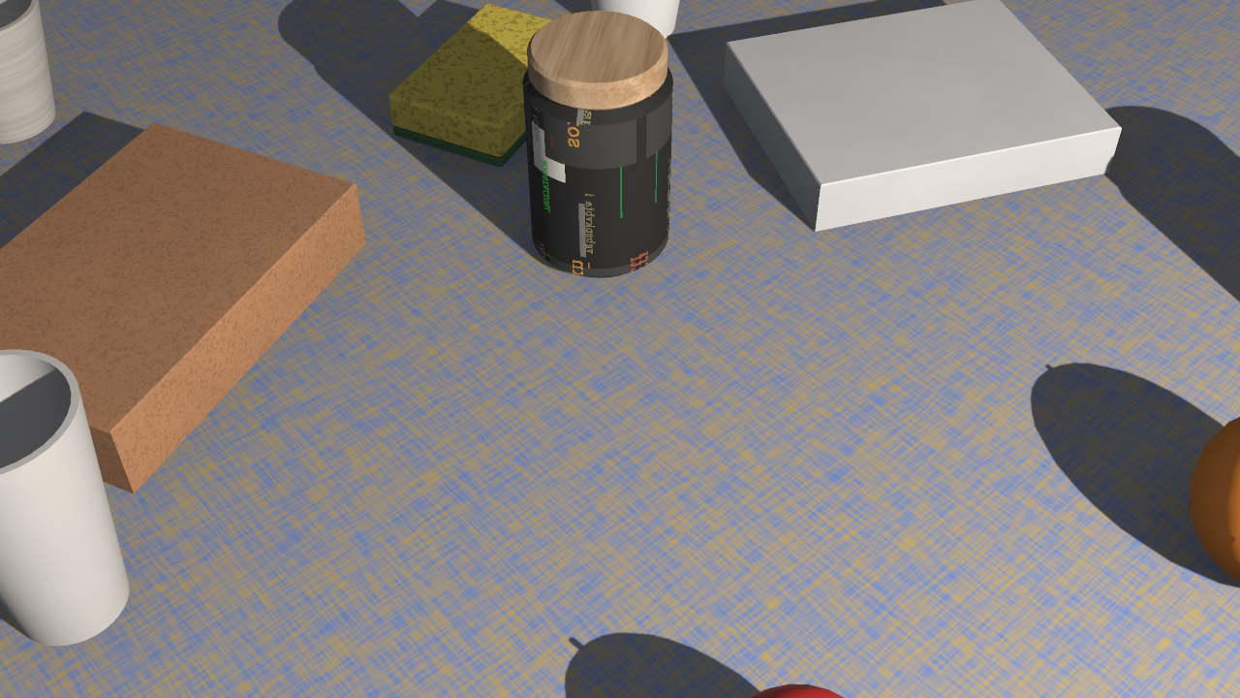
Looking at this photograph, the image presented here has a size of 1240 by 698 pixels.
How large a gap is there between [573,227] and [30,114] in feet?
1.127

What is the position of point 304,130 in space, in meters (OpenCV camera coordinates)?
(-0.185, -0.128, 0.821)

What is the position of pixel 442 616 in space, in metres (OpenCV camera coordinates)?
(-0.073, 0.110, 0.576)

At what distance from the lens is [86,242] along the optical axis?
0.684 metres

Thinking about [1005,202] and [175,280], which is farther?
[1005,202]

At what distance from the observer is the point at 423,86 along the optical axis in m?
0.803

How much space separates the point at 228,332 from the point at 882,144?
0.356 meters

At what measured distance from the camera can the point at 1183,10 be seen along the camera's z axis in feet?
2.999

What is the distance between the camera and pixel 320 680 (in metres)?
0.554

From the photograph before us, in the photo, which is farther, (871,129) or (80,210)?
(871,129)

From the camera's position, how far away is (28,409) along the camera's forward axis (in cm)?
54.2

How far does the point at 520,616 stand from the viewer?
22.67 inches

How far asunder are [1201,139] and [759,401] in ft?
1.127

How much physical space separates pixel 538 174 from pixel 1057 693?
33.9cm

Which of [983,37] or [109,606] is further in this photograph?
[983,37]

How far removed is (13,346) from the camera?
63.2 centimetres

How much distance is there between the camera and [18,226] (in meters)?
0.758

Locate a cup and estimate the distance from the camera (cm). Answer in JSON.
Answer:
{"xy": [53, 508], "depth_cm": 50.9}
